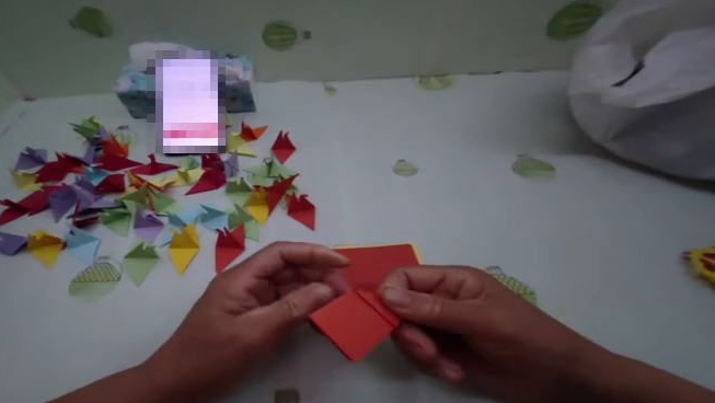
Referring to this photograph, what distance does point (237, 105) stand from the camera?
0.445 m

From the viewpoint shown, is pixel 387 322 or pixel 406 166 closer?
pixel 387 322

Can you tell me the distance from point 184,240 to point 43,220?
0.552 feet

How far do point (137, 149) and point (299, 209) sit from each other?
0.245m

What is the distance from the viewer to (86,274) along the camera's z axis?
260mm

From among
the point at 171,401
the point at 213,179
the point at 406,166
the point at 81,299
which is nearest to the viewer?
the point at 171,401

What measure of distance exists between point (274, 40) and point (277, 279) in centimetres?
43.8

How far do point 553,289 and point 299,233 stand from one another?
21.6 cm

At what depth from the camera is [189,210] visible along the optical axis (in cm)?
31.9

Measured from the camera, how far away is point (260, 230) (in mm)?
318

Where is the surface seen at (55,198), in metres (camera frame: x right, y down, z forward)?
(-0.306, -0.005, 0.294)

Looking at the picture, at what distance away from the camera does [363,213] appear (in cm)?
34.6

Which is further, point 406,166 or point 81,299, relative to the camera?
point 406,166

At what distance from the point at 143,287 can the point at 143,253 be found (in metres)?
0.041

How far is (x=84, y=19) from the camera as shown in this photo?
373 millimetres

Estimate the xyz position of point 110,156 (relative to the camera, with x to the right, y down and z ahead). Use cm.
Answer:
(-29.2, -7.3, 35.8)

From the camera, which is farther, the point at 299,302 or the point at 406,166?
the point at 406,166

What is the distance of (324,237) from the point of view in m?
0.317

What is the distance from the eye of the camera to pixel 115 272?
265 mm

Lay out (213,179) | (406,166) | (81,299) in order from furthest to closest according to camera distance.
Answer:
(406,166) > (213,179) > (81,299)

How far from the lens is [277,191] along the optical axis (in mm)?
335

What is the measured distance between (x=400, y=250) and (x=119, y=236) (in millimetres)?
268

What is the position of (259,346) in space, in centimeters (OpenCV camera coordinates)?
(-5.3, 10.5, 17.6)
